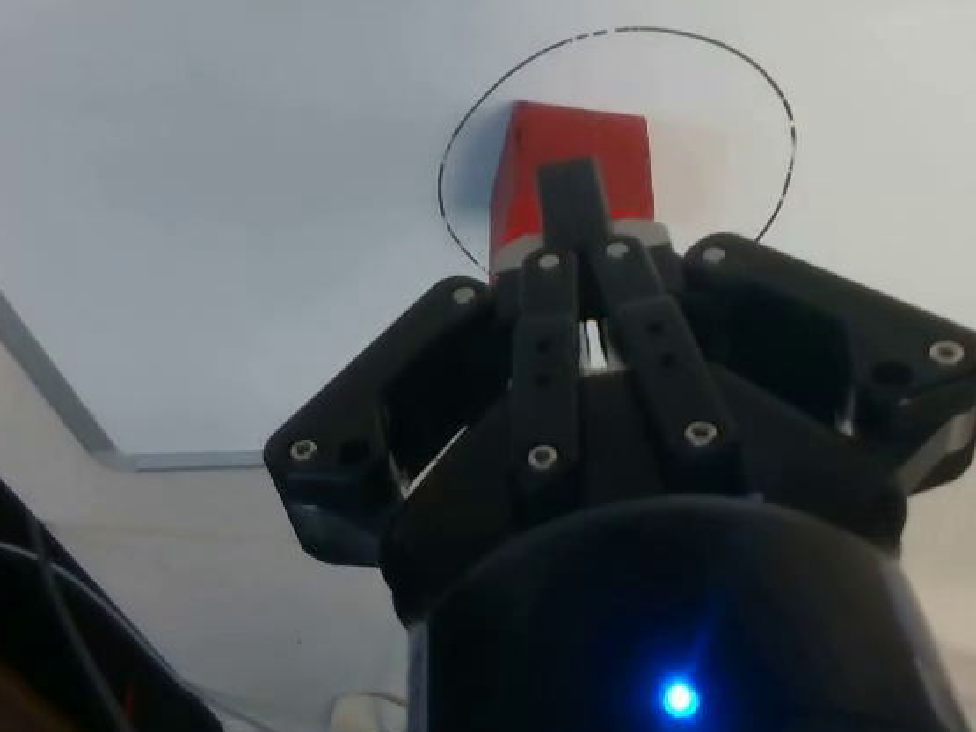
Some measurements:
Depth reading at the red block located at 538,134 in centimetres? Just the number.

38

